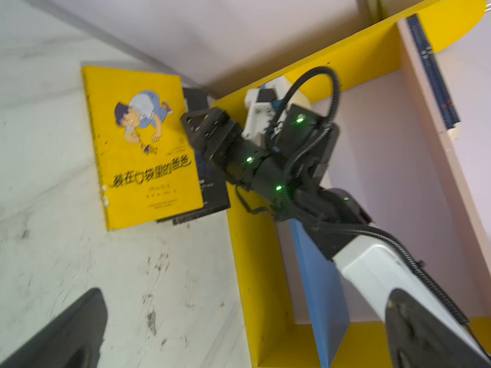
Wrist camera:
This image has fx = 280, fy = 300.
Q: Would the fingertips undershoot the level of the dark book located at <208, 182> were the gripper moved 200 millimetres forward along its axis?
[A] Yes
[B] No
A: A
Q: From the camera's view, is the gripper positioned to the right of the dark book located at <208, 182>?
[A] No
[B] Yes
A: B
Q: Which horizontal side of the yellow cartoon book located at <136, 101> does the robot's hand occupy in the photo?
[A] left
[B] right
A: B
